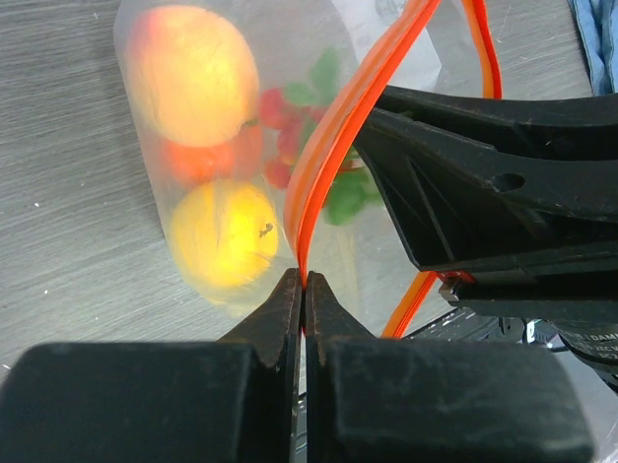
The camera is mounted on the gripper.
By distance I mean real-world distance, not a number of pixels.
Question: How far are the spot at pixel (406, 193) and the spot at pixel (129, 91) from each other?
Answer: That's roughly 25.6 centimeters.

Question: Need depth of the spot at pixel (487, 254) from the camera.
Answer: The depth is 14.4 centimeters.

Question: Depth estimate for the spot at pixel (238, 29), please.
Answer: The camera is 34.3 centimeters from the spot at pixel (238, 29).

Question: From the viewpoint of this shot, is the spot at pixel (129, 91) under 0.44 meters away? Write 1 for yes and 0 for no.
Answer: 1

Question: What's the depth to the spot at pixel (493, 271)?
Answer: Its depth is about 14.7 centimeters.

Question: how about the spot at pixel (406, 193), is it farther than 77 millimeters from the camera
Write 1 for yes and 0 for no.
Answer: 1

